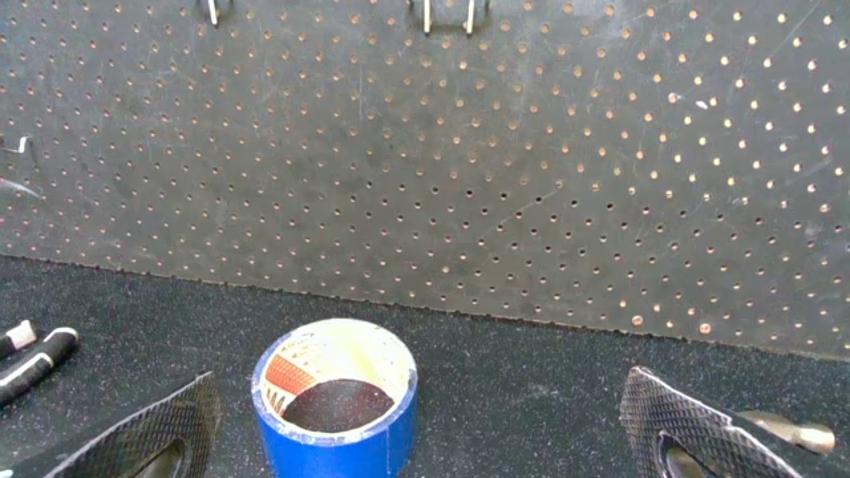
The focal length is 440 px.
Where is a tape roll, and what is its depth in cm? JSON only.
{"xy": [338, 349], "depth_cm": 28.2}
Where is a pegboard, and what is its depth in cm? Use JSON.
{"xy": [571, 166], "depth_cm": 31.3}
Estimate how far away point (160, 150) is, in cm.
36.2
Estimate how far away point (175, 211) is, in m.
0.383
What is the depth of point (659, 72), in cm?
28.3
